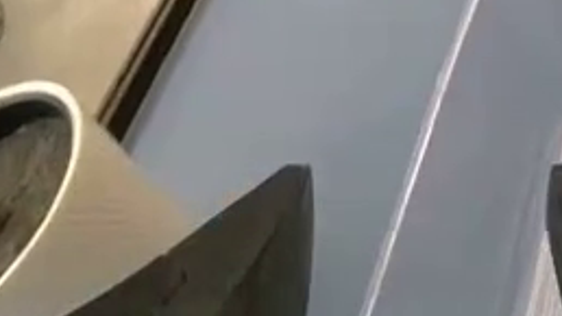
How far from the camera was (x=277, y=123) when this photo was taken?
0.456 metres

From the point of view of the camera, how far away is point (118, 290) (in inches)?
2.82

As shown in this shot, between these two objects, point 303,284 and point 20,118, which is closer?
point 303,284

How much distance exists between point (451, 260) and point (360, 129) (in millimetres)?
129

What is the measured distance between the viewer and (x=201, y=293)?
70 millimetres

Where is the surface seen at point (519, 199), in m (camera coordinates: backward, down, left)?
(-0.337, 0.020, -0.116)

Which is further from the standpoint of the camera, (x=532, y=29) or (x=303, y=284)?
(x=532, y=29)

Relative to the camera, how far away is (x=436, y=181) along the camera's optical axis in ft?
0.892

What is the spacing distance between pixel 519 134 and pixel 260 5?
0.259 m

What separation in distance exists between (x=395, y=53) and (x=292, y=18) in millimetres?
102

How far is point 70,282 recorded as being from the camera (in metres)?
0.307

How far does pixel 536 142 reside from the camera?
0.347 meters

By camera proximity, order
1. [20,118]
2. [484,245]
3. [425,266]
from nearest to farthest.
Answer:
[425,266] → [484,245] → [20,118]

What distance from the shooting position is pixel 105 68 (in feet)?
7.468

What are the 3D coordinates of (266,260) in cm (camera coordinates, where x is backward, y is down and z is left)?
(-7.9, 1.1, 0.1)

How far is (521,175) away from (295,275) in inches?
10.83

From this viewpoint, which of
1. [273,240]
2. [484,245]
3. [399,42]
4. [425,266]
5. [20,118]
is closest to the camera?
[273,240]

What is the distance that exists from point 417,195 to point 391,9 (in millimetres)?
227

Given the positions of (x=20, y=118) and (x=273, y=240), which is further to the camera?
(x=20, y=118)

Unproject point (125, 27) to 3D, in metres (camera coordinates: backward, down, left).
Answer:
(-2.346, -0.430, 0.501)

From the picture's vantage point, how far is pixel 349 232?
383 millimetres

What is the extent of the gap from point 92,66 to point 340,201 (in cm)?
205.2

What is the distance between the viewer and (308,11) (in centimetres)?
50.0
